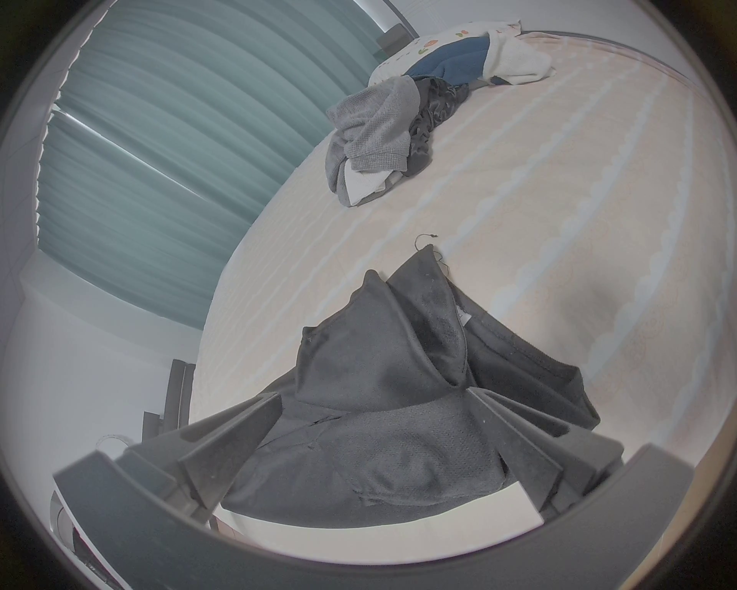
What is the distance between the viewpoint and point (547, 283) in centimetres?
11.7

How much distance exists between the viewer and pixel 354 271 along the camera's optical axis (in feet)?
0.862

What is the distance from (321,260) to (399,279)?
0.180 metres

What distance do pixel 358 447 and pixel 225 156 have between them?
1637 millimetres

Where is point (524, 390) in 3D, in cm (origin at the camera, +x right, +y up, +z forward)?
(10.4, -6.3, 10.3)

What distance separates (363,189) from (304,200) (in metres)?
0.362

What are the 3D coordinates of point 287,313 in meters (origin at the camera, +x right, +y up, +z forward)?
(-0.144, -0.032, 0.342)

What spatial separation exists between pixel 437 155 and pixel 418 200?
9.4 cm

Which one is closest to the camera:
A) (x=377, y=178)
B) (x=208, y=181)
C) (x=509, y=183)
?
(x=509, y=183)

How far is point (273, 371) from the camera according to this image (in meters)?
0.306

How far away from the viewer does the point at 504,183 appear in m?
0.165

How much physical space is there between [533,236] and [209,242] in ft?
6.254

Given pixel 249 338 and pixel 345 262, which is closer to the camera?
pixel 345 262

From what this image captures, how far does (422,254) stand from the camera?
0.190m

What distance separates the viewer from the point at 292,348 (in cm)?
28.9

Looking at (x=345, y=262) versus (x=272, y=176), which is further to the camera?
(x=272, y=176)

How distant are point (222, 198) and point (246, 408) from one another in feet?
5.502

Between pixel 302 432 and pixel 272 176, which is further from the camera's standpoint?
pixel 272 176

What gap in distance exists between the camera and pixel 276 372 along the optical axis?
297 millimetres

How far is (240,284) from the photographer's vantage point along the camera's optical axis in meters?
0.696

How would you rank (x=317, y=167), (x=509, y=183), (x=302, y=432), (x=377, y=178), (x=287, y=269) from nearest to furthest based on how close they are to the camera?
(x=509, y=183), (x=302, y=432), (x=377, y=178), (x=287, y=269), (x=317, y=167)

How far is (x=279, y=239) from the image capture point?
574 millimetres

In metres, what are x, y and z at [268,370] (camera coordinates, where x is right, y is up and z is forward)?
(-0.177, -0.133, 0.319)
